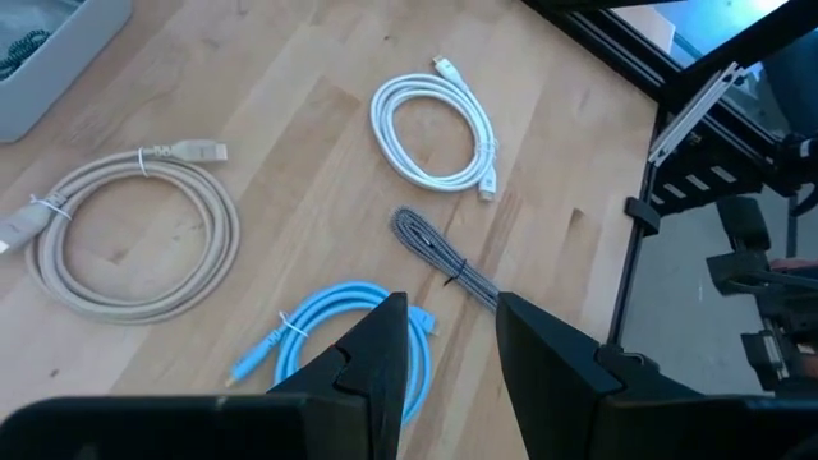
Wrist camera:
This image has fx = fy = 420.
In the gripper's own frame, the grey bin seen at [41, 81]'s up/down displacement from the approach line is 5.9 centimeters up.
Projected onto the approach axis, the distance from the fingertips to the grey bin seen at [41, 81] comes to 23.1 centimeters.
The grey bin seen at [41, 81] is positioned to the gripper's left.
